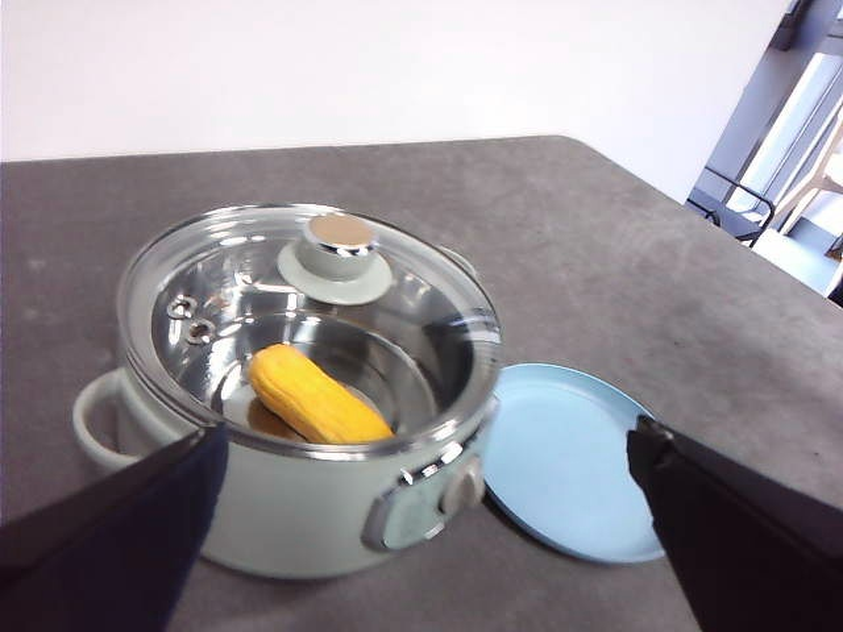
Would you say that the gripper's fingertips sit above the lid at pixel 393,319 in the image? No.
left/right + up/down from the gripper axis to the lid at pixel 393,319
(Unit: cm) Left by 3.0 cm and down by 9.9 cm.
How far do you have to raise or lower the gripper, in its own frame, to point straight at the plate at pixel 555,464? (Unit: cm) Down by 22.0 cm.
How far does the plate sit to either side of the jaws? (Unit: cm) Right by 10.4 cm.
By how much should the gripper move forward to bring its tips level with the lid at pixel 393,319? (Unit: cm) 33.5 cm.
